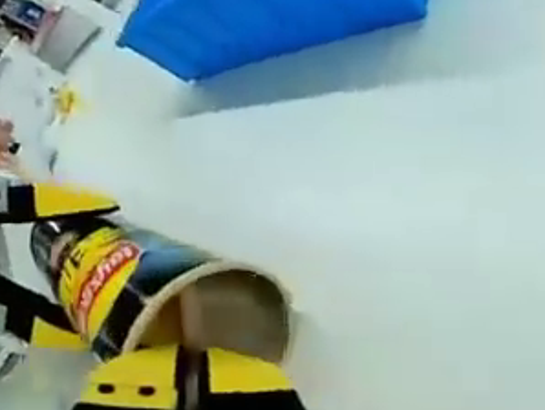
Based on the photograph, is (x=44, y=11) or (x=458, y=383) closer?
(x=458, y=383)

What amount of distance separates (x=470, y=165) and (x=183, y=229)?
14.7cm

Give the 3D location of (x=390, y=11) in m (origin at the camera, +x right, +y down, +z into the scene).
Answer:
(0.055, -0.081, 0.148)

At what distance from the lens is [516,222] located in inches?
3.59

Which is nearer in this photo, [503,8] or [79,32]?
[503,8]

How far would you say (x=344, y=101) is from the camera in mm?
158

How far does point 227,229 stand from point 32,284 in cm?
33.6

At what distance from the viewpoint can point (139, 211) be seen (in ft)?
0.817

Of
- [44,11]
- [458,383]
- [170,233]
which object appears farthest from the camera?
[44,11]

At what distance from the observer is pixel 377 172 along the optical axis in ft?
0.435

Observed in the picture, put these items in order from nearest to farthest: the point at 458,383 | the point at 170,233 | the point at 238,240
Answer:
the point at 458,383, the point at 238,240, the point at 170,233

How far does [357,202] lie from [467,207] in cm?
4.1

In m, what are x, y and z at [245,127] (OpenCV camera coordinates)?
(-0.014, -0.041, 0.201)

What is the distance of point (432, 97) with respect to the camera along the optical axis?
0.126 metres

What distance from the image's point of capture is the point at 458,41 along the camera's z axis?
12.5 centimetres

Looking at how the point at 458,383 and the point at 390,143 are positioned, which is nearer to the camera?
the point at 458,383

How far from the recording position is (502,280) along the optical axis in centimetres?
8.9

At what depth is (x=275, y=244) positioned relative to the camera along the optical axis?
153mm

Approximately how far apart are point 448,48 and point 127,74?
1.359 ft

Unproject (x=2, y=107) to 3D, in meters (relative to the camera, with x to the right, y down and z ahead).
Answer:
(-0.799, -0.283, 0.920)

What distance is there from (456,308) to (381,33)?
120 millimetres

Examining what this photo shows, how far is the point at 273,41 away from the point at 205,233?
0.360 ft

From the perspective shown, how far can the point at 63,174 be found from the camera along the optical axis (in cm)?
47.5
